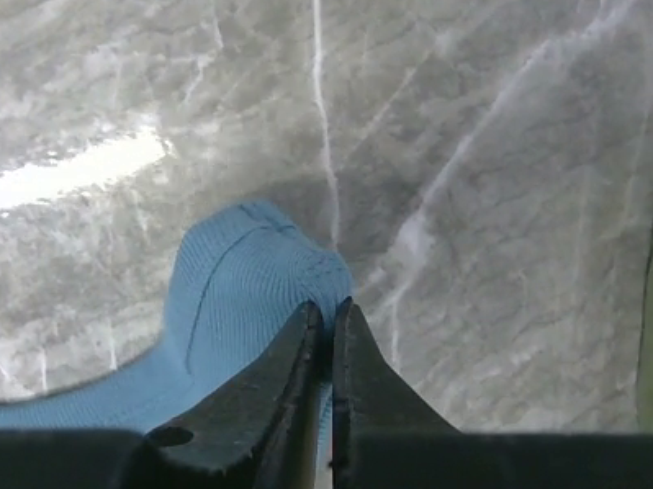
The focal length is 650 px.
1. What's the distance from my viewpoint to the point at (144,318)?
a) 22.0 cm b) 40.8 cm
a)
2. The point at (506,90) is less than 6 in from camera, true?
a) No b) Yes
a)
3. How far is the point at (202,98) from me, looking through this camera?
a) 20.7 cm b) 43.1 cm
a)
